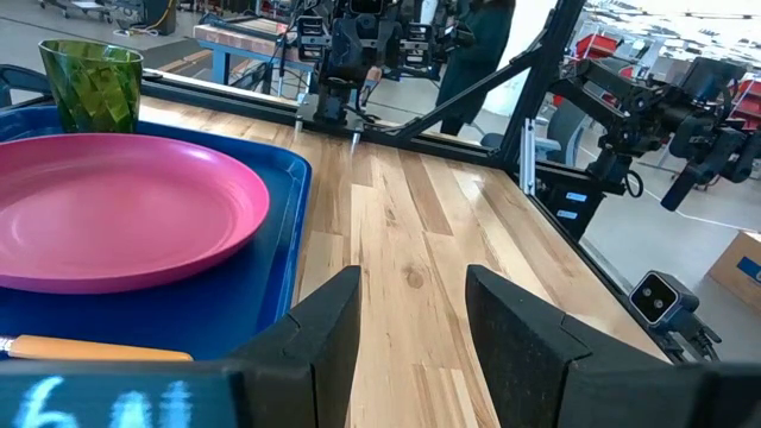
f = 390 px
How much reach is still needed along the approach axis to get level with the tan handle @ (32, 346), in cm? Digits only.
8.5

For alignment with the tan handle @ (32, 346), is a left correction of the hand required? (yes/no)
Yes

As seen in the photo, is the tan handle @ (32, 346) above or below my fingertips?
Below

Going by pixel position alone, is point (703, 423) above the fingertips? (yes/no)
No

